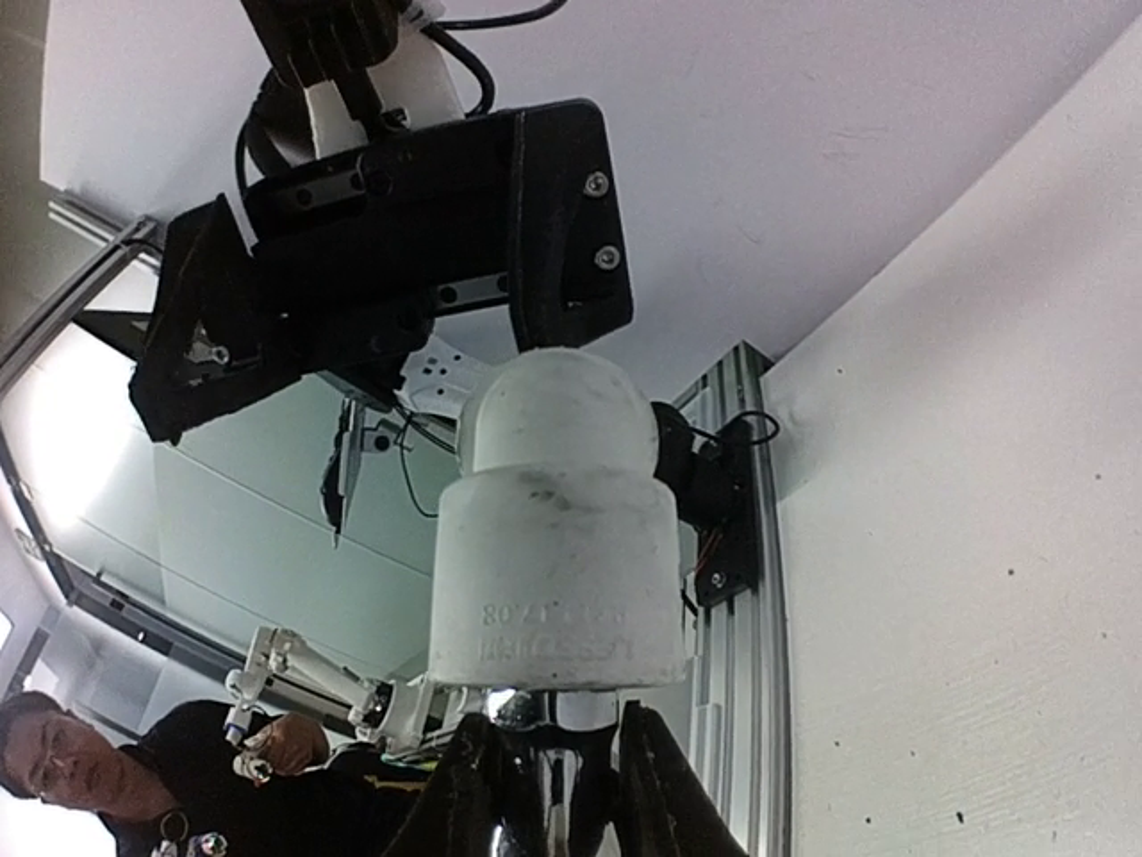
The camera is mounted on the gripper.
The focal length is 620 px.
| the stubby white cylinder fitting near <557, 534> physical width | 3 cm |
| the stubby white cylinder fitting near <557, 534> range from camera | 8 cm |
